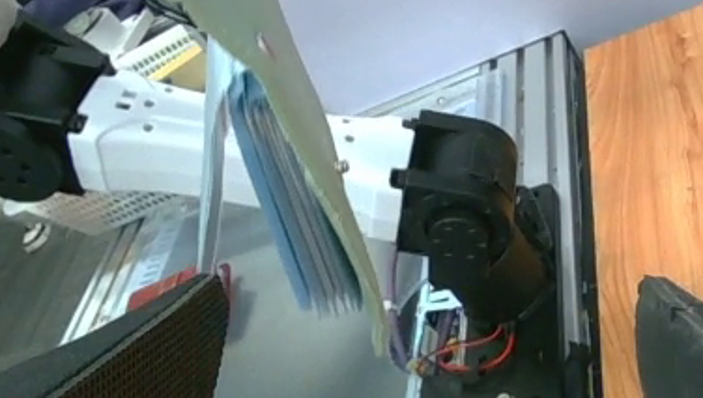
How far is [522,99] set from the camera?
71.4 centimetres

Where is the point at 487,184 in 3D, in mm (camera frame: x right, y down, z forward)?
(78, -8, 453)

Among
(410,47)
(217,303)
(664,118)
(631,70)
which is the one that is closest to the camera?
(217,303)

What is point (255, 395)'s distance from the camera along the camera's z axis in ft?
2.154

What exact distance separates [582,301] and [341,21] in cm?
39.6

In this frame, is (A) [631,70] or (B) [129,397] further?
(A) [631,70]

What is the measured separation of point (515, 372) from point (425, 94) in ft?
1.237

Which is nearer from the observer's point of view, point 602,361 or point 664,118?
point 602,361

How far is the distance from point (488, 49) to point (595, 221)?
0.272m

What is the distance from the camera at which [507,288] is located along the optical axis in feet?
1.653

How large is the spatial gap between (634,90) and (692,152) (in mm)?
100

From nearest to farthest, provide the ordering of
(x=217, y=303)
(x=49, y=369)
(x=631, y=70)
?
(x=49, y=369), (x=217, y=303), (x=631, y=70)

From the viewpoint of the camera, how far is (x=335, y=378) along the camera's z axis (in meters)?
0.615

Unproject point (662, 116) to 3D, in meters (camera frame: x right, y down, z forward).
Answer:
(0.241, -0.063, 0.594)

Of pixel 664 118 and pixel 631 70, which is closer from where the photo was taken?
pixel 664 118

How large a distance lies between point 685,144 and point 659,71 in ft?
0.313

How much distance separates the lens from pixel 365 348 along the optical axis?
0.619 meters

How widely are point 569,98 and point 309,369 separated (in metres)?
0.314

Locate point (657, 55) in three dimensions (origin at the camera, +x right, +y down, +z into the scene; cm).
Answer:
(25.8, -12.1, 64.8)

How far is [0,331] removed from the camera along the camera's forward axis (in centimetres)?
292.0

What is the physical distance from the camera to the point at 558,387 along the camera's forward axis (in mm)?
480

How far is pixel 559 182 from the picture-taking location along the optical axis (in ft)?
2.014

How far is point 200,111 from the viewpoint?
48.7 cm
